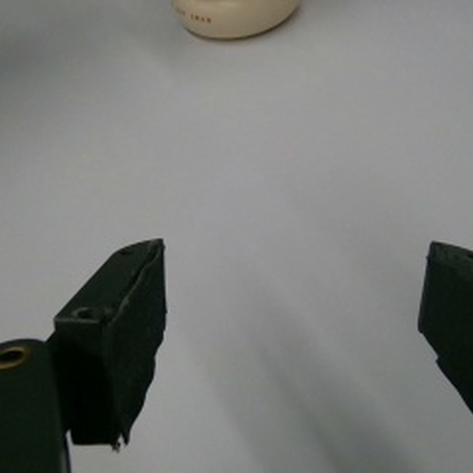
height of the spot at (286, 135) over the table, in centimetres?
0.0 cm.
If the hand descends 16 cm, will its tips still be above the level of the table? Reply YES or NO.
NO.
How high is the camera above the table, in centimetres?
17.1 cm.
